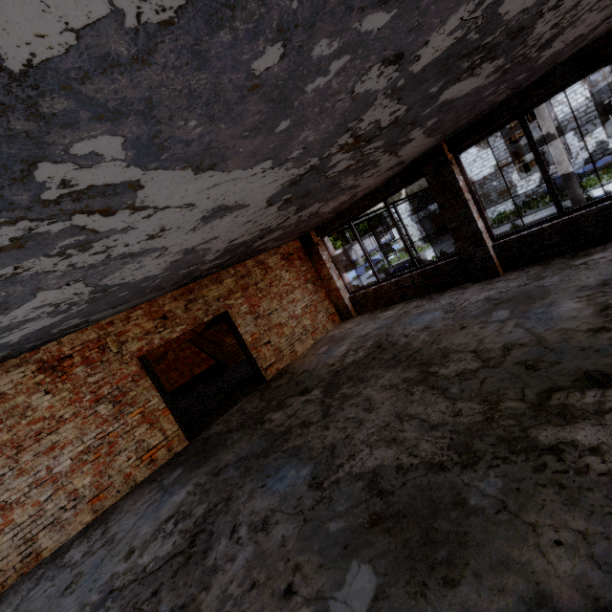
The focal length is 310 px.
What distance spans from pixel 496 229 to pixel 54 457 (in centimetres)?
2273

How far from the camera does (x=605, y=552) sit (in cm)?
171

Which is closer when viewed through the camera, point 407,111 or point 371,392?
point 407,111

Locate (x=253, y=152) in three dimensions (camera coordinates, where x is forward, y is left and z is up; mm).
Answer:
(2490, 424, 1249)

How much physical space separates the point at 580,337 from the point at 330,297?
7411 mm

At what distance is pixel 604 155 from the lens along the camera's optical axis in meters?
18.4

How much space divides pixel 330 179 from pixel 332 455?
3887 mm

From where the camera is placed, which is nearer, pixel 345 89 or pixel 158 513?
pixel 345 89

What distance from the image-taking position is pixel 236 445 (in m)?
5.45

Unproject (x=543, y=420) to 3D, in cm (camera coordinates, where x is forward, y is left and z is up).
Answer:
(273, -212, -102)

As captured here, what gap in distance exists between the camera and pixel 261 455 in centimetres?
465

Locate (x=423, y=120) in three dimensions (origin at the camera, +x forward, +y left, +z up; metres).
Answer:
(4.14, -1.59, 2.52)

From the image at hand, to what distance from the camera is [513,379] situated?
344cm

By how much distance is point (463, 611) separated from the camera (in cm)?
178

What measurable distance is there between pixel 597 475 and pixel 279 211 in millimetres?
4678

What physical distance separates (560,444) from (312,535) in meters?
2.24

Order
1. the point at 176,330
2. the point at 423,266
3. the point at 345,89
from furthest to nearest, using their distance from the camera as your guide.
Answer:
the point at 423,266 → the point at 176,330 → the point at 345,89

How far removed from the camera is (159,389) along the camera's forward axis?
7.14 m

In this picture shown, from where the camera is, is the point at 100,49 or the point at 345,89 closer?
the point at 100,49

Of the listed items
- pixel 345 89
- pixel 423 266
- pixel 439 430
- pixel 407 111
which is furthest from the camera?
pixel 423 266

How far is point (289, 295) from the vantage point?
952 centimetres

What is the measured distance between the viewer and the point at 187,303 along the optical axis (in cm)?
751

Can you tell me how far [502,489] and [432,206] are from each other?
2720 centimetres
